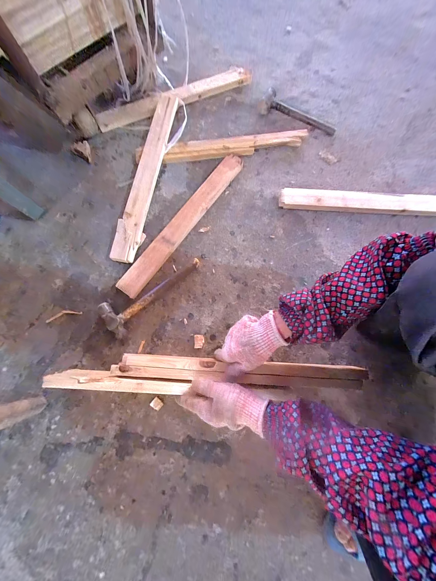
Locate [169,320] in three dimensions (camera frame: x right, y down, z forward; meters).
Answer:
(-0.111, 0.068, 0.471)

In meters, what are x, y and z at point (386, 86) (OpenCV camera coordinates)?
(0.526, -0.638, 0.638)

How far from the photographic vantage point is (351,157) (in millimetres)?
578

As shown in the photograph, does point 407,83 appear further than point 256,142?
Yes

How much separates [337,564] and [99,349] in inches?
23.68

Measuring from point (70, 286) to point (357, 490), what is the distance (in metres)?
0.62

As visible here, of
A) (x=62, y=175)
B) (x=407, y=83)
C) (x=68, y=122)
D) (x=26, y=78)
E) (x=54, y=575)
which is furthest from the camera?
(x=407, y=83)

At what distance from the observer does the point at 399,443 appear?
24.7 cm

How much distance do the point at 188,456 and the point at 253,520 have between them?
160 mm

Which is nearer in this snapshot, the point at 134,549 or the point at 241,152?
the point at 134,549

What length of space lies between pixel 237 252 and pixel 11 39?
1.834 feet

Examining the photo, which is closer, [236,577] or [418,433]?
[236,577]

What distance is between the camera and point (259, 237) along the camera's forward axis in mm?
520

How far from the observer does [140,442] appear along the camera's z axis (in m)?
0.41

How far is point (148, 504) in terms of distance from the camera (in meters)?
0.39

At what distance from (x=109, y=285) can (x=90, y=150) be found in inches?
15.45

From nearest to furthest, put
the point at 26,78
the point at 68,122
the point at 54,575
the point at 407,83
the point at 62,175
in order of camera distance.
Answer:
the point at 54,575 → the point at 26,78 → the point at 68,122 → the point at 62,175 → the point at 407,83

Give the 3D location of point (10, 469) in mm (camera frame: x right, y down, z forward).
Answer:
(-402, 346, 396)

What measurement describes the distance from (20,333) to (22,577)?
0.43 meters

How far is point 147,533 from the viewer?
37.5 centimetres

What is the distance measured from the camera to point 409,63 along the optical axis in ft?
2.13

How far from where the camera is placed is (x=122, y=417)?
42.5 cm

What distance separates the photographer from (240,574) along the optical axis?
36.0 cm
